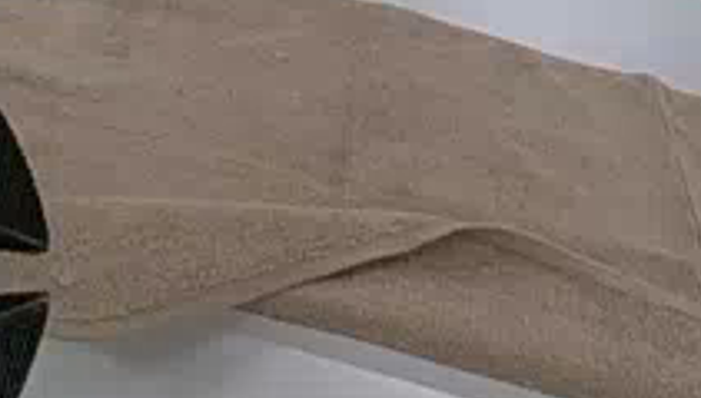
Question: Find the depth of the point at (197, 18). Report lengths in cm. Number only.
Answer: 39.5

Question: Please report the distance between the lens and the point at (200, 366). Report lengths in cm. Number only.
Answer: 25.7

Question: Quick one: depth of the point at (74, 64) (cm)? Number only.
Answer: 33.9

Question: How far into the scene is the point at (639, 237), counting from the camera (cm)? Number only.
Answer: 37.7

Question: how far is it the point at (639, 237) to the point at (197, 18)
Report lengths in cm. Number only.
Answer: 25.8

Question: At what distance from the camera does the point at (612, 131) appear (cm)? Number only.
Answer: 43.8

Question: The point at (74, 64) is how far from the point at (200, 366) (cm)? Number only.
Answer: 16.8

